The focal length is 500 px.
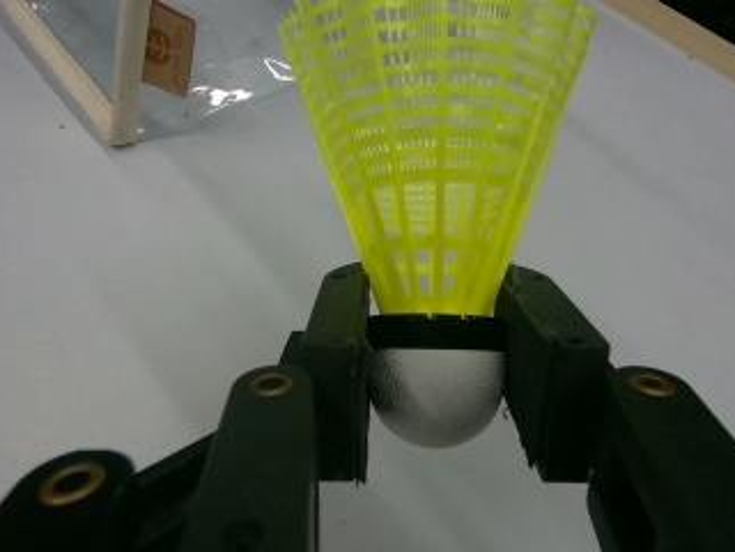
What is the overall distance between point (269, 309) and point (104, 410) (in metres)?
0.058

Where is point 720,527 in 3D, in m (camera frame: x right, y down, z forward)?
(0.033, 0.024, 0.045)

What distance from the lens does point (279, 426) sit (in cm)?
6.0

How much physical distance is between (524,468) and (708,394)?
0.258ft

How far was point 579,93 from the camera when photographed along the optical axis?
268 millimetres

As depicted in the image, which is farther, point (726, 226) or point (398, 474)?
point (726, 226)

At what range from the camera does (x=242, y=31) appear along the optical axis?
26.7 cm

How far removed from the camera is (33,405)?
152 millimetres

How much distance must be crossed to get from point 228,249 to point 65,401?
0.233ft

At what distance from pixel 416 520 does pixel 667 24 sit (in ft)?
1.326

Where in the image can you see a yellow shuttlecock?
(439,148)

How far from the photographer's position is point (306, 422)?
61mm

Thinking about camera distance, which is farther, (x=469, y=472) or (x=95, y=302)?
(x=95, y=302)

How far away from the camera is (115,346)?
0.165 m

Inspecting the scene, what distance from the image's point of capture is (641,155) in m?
0.244

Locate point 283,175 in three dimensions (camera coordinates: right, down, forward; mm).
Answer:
(-35, -42, 213)

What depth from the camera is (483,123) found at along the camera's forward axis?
6.9 centimetres

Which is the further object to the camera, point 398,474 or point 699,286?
point 699,286
